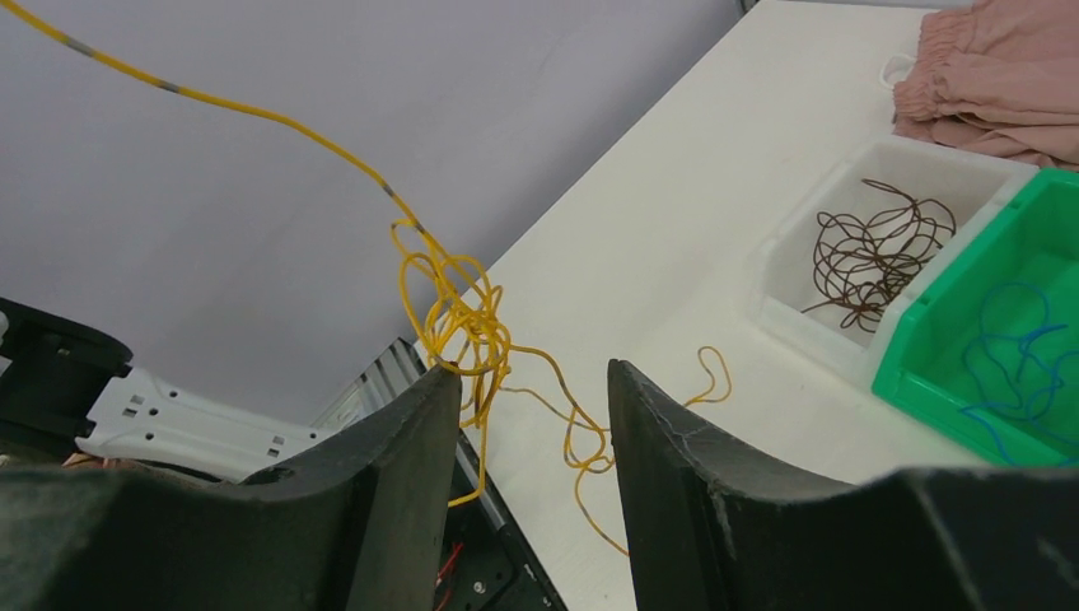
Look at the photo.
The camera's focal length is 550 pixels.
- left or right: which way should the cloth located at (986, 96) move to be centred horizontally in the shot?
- left
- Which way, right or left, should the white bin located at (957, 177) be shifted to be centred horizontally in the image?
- left
